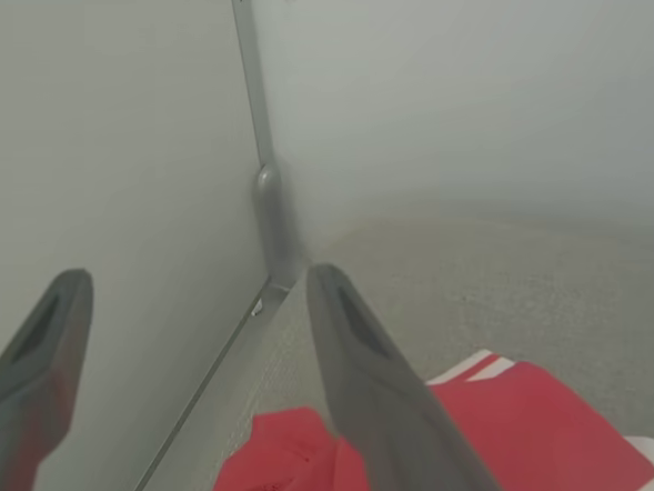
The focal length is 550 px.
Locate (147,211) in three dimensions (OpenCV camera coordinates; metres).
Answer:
(-0.156, -0.030, 0.455)

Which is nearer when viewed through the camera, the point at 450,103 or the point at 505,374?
the point at 505,374

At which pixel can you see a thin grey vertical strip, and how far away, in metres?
(242, 29), 0.517 metres

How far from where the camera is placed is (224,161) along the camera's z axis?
21.80 inches

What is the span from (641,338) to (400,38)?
29.8cm

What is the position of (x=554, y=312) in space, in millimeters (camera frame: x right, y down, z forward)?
(136, 41, 360)

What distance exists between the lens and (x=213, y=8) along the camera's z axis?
1.535 feet

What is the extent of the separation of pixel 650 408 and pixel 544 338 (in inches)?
2.40

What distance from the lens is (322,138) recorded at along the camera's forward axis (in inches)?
23.72

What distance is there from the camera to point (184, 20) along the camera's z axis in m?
0.435

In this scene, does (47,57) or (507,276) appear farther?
(507,276)

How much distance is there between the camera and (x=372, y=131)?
1.873ft

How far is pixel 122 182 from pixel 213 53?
0.514 ft

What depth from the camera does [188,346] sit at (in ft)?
1.919

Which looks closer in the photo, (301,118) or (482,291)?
(482,291)

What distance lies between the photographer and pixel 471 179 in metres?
0.562

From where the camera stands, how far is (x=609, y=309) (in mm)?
363
